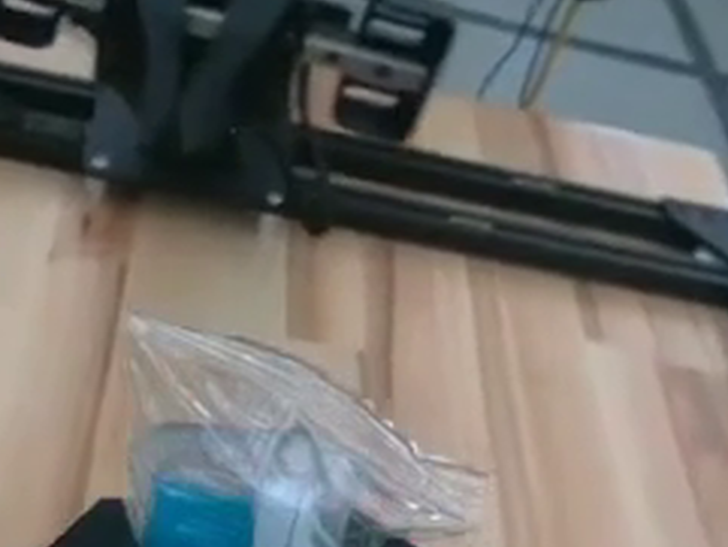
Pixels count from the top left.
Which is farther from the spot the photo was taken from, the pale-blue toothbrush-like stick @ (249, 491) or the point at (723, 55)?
the point at (723, 55)
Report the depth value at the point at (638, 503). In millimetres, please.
545 mm
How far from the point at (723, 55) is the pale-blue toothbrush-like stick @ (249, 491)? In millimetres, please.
3266 mm
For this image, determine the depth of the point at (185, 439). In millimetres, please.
96 mm
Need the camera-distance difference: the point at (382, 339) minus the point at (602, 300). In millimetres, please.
-89 mm
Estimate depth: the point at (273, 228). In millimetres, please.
610 mm
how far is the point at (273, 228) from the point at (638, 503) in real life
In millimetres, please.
255 mm
